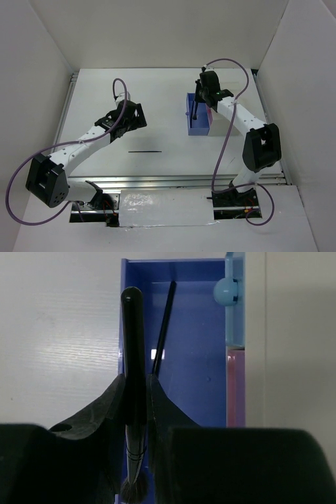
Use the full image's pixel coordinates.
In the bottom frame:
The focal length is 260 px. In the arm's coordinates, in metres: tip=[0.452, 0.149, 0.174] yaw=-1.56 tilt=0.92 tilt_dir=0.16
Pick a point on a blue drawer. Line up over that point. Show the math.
Blue drawer: at (195, 363)
Where the gripper would land: (168, 368)
Error right in the picture ≈ 0.030 m
Error up in the picture ≈ 0.008 m
Picture right, in the arm's axes = (cos(yaw), sin(yaw)) = (cos(-1.56), sin(-1.56)) = (0.011, -1.000)
Picture up, in the arm's axes = (-sin(yaw), cos(yaw)) = (1.000, 0.011)
Move = error right · picture right + error up · picture up = 0.030 · (0.011, -1.000) + 0.008 · (1.000, 0.011) = (0.008, -0.030) m
Goal = tip + move = (0.452, 0.149) + (0.008, -0.030) = (0.460, 0.119) m
Length of the move = √(0.008² + (-0.030)²) = 0.031 m
Lined up before the move (within 0.02 m)? 0.031 ≥ 0.02, so no
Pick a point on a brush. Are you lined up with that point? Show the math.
Brush: at (133, 343)
Where the gripper would land: (168, 368)
Error right in the picture ≈ 0.008 m, ignoring height (the point only appears left of the landing spot because of the viewpoint)
Error up in the picture ≈ 0.020 m
Picture right, in the arm's axes = (cos(yaw), sin(yaw)) = (cos(-1.56), sin(-1.56)) = (0.011, -1.000)
Picture up, in the arm's axes = (-sin(yaw), cos(yaw)) = (1.000, 0.011)
Move = error right · picture right + error up · picture up = 0.008 · (0.011, -1.000) + 0.020 · (1.000, 0.011) = (0.020, -0.008) m
Goal = tip + move = (0.452, 0.149) + (0.020, -0.008) = (0.472, 0.141) m
Length of the move = √(0.020² + (-0.008)²) = 0.022 m
Lined up (within 0.02 m)? 0.022 ≥ 0.02, so no
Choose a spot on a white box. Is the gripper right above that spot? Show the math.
White box: at (298, 291)
Where the gripper would land: (168, 368)
Error right in the picture ≈ 0.087 m
Error up in the picture ≈ 0.049 m
Picture right, in the arm's axes = (cos(yaw), sin(yaw)) = (cos(-1.56), sin(-1.56)) = (0.011, -1.000)
Picture up, in the arm's axes = (-sin(yaw), cos(yaw)) = (1.000, 0.011)
Move = error right · picture right + error up · picture up = 0.087 · (0.011, -1.000) + 0.049 · (1.000, 0.011) = (0.050, -0.086) m
Goal = tip + move = (0.452, 0.149) + (0.050, -0.086) = (0.502, 0.063) m
Length of the move = √(0.050² + (-0.086)²) = 0.099 m
Lined up (within 0.02 m)? 0.099 ≥ 0.02, so no
